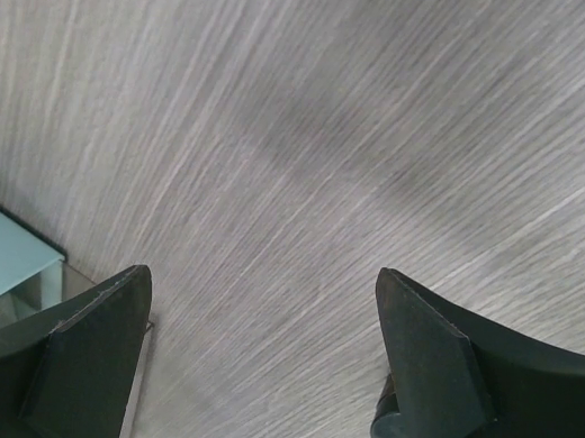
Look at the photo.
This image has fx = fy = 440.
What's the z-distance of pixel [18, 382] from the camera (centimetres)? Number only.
7.0

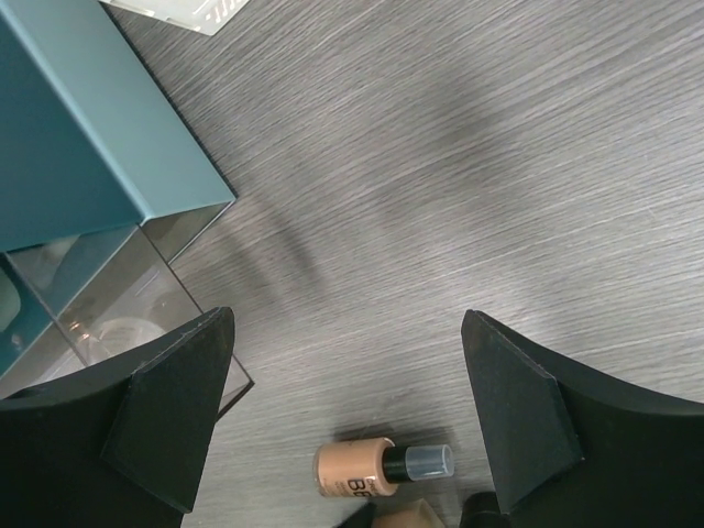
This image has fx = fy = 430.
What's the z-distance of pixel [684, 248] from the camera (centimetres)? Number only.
21.1

